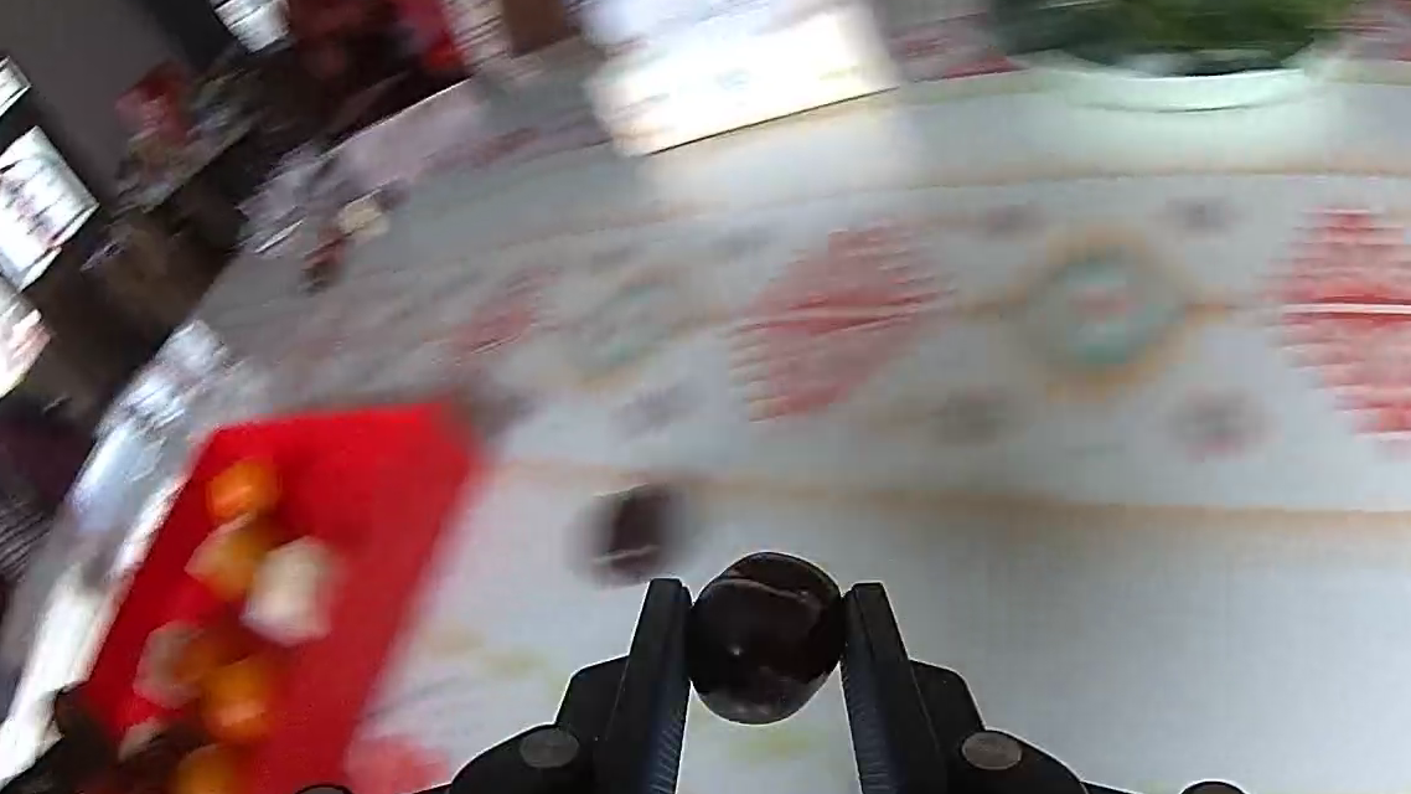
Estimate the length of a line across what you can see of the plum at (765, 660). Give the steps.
Physical span ≈ 2.7 cm
Endpoints: (765, 553), (765, 725)
Span in the image = 725 - 553 = 172 px
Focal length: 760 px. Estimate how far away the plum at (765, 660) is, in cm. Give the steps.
Depth = focal length × physical span / span in the image = 760 × 2.7 / 172 = 11.9 cm
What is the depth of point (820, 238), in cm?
29.8
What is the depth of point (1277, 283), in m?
0.195
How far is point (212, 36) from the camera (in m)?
3.863
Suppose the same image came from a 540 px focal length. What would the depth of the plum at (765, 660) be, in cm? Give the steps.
Depth = focal length × physical span / span in the image = 540 × 2.7 / 172 = 8.5 cm
